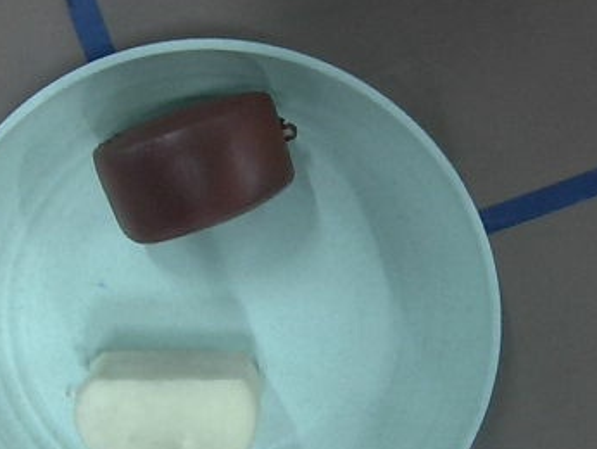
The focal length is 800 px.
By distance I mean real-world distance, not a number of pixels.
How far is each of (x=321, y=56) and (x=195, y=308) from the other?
10.1 cm

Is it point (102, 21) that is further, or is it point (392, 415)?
point (392, 415)

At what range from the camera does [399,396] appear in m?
0.301

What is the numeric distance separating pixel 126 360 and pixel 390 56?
0.142m

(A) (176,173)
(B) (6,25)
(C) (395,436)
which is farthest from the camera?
(C) (395,436)

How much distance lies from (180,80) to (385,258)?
0.317 feet

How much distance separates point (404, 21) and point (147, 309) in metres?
0.139

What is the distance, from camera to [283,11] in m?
0.285

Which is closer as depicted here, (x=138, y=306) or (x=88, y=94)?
(x=88, y=94)

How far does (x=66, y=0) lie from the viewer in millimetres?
280

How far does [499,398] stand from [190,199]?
0.150m

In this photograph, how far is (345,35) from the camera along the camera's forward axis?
0.945 ft

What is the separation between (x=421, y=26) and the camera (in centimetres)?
28.9

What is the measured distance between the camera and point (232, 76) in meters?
0.273

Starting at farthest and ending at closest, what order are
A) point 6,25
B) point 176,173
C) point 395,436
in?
point 395,436, point 6,25, point 176,173

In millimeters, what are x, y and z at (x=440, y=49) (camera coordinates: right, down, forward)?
(51, -62, 291)

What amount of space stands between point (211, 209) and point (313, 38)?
3.08 inches

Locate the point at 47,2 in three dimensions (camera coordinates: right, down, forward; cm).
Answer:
(-8.6, -7.5, 27.9)

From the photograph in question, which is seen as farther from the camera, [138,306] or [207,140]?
[138,306]

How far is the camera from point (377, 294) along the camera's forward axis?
0.298m

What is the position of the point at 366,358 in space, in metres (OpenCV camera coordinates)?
(0.026, 0.051, 0.301)

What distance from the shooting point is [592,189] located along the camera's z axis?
0.301m

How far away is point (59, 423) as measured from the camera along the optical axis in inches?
11.61
